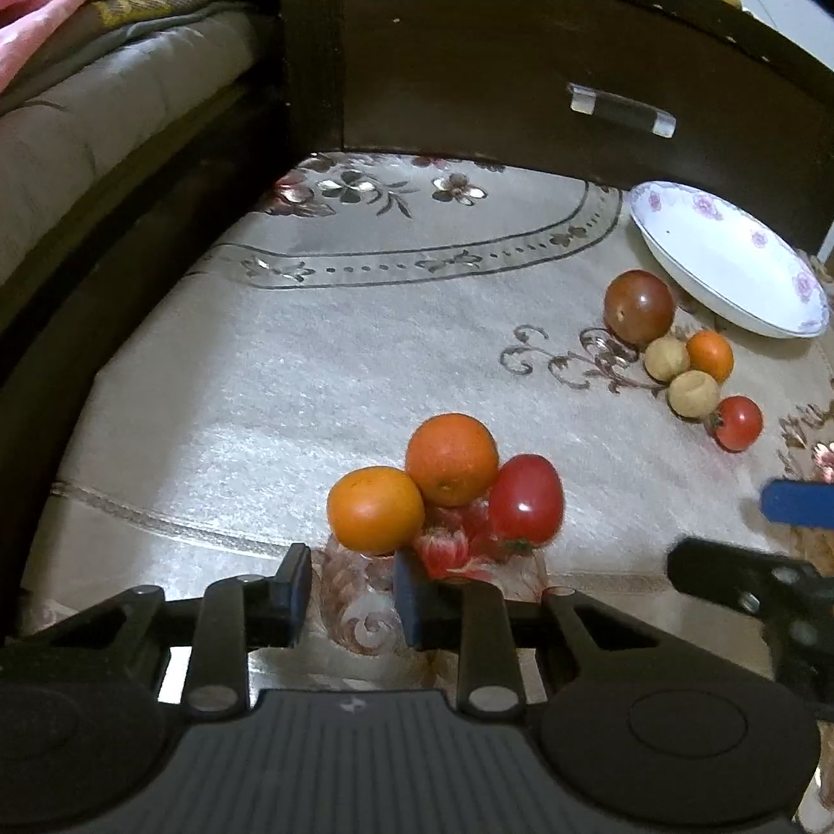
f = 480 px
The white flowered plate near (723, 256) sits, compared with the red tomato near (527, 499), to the right in the photo.
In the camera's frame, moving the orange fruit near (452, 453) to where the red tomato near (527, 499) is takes 3 centimetres right, 2 centimetres down and 0 centimetres forward.
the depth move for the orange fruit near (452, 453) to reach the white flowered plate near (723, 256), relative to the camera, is farther
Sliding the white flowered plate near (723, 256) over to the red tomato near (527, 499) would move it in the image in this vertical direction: down.
